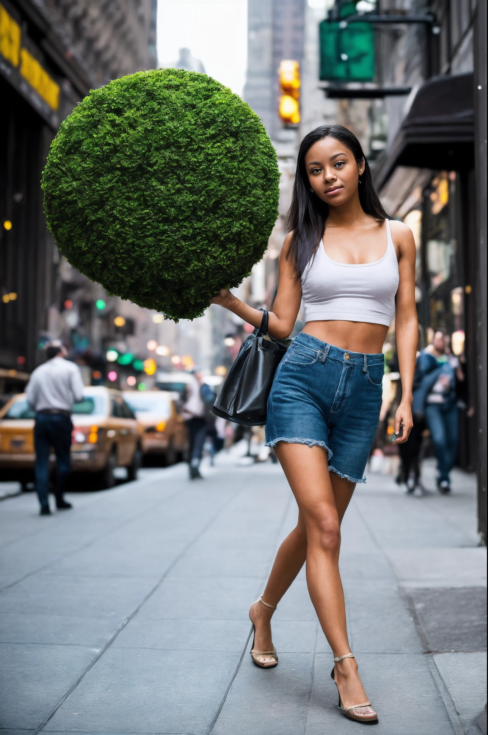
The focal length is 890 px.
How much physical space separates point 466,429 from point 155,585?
33.6 feet

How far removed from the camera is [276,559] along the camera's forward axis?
12.1 feet

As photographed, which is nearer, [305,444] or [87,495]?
[305,444]

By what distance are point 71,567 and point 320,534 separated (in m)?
3.57

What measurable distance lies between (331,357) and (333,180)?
2.22ft

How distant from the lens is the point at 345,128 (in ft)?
11.7

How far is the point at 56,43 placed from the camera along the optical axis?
25688 millimetres

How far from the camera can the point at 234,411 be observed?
357 cm

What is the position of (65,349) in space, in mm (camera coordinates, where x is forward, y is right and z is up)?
(10633, -2125, 220)

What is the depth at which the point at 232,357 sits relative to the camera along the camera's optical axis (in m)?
59.3

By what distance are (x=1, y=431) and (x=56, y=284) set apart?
16.4 m

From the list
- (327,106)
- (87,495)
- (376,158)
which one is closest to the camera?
(87,495)

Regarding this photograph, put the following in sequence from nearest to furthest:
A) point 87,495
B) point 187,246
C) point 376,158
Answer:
point 187,246, point 87,495, point 376,158

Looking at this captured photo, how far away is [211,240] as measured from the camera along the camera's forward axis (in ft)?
10.5

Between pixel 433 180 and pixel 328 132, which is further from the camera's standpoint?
pixel 433 180

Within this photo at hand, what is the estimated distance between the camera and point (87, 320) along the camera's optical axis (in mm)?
47031

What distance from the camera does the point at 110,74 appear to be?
50.3 metres

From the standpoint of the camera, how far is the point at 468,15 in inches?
569

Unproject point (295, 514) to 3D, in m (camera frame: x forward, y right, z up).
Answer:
(9.73, 0.56, -1.60)

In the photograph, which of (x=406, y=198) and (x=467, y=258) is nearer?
(x=467, y=258)

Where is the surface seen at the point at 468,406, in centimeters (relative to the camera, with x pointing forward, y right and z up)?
(1420, 357, -62)

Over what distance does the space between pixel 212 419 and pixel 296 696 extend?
1366cm

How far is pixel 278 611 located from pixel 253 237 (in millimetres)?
2593
